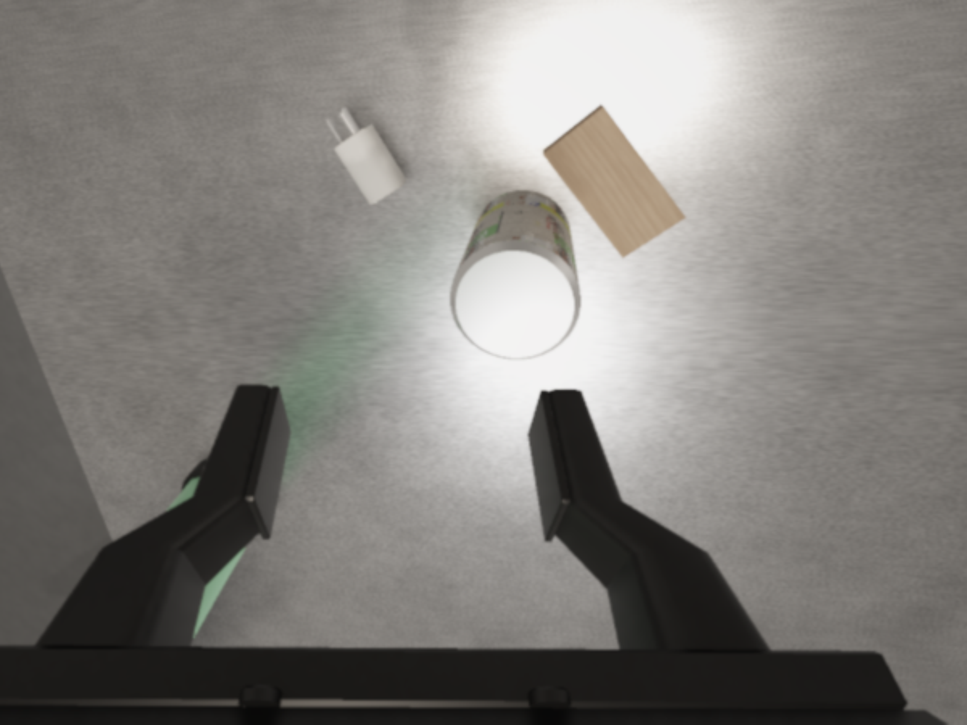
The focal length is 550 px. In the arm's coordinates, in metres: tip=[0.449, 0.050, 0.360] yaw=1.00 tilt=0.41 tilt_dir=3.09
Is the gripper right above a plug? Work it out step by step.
Plug: at (368, 160)
Where the gripper would land: (504, 161)
Gap right in the image: about -0.087 m
Gap up in the image: about 0.000 m
Image right, in the arm's axes = (cos(yaw), sin(yaw)) = (cos(1.00), sin(1.00)) = (0.540, 0.841)
Image up, in the arm's axes = (-sin(yaw), cos(yaw)) = (-0.841, 0.540)
Move = gap right * image right + gap up * image up = -0.087 * (0.540, 0.841) + 0.000 * (-0.841, 0.540) = (-0.047, -0.073) m
Target = tip + move = (0.449, 0.050) + (-0.047, -0.073) = (0.402, -0.023) m
Distance to move = sqrt((-0.047)^2 + (-0.073)^2) = 0.087 m
Lined up (within 0.02 m)? 0.087 >= 0.02, so no
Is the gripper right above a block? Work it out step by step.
Block: at (613, 182)
Where the gripper would land: (504, 161)
Gap right in the image: about 0.068 m
Gap up in the image: about -0.006 m
Image right, in the arm's axes = (cos(yaw), sin(yaw)) = (cos(1.00), sin(1.00)) = (0.540, 0.841)
Image up, in the arm's axes = (-sin(yaw), cos(yaw)) = (-0.841, 0.540)
Move = gap right * image right + gap up * image up = 0.068 * (0.540, 0.841) + (-0.006) * (-0.841, 0.540) = (0.042, 0.054) m
Target = tip + move = (0.449, 0.050) + (0.042, 0.054) = (0.491, 0.104) m
Distance to move = sqrt(0.042^2 + 0.054^2) = 0.068 m
Lined up (within 0.02 m)? 0.068 >= 0.02, so no
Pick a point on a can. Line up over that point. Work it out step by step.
Can: at (518, 279)
Where the gripper would land: (504, 161)
Gap right in the image: about 0.017 m
Gap up in the image: about -0.036 m
Image right, in the arm's axes = (cos(yaw), sin(yaw)) = (cos(1.00), sin(1.00)) = (0.540, 0.841)
Image up, in the arm's axes = (-sin(yaw), cos(yaw)) = (-0.841, 0.540)
Move = gap right * image right + gap up * image up = 0.017 * (0.540, 0.841) + (-0.036) * (-0.841, 0.540) = (0.039, -0.005) m
Target = tip + move = (0.449, 0.050) + (0.039, -0.005) = (0.488, 0.045) m
Distance to move = sqrt(0.039^2 + (-0.005)^2) = 0.039 m
Lined up before the move (within 0.02 m)? 0.039 >= 0.02, so no
